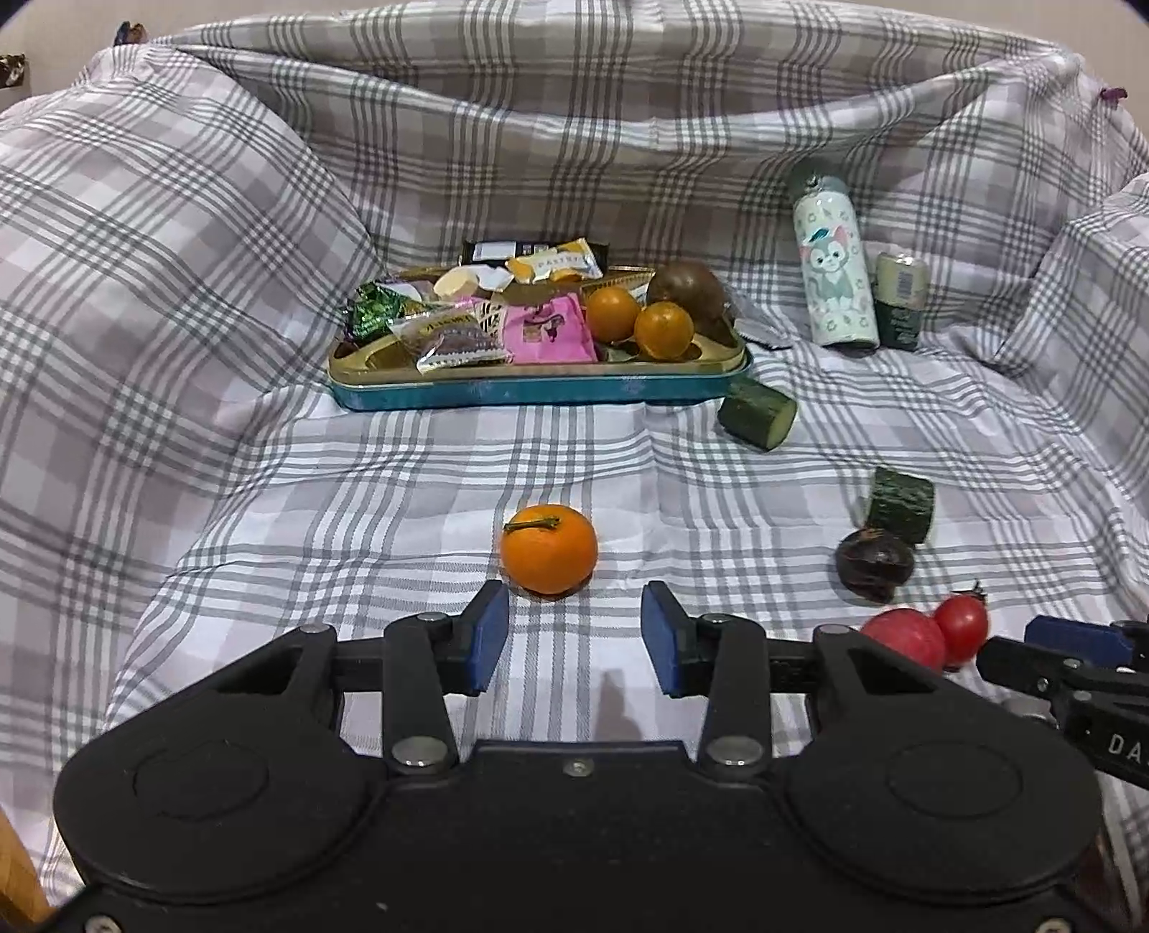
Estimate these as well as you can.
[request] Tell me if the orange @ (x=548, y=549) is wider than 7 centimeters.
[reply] no
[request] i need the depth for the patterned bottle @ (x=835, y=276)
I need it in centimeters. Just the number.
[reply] 41.8
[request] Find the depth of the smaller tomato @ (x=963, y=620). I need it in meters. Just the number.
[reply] 0.185
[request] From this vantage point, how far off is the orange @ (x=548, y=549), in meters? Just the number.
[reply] 0.221
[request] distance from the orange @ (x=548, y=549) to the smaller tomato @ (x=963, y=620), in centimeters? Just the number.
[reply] 18.8
